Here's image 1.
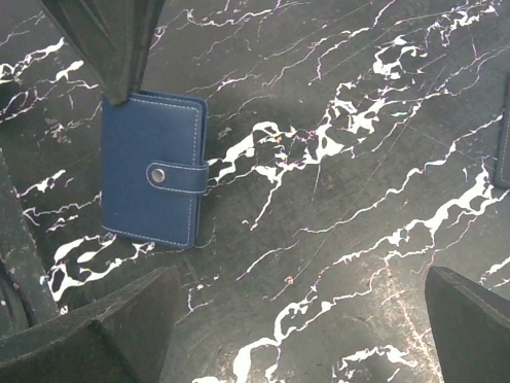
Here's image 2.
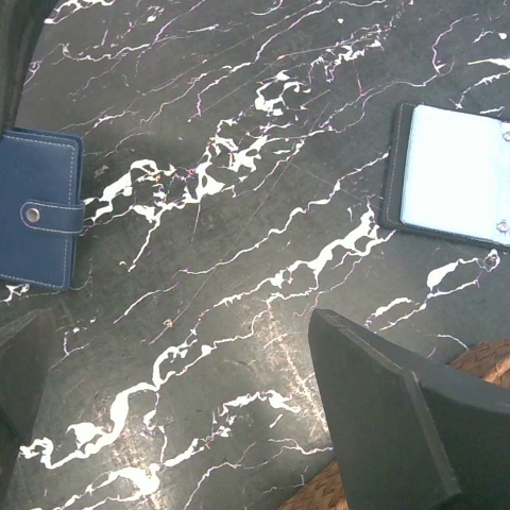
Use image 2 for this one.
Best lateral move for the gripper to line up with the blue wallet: left.
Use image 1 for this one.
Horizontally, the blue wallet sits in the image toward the left.
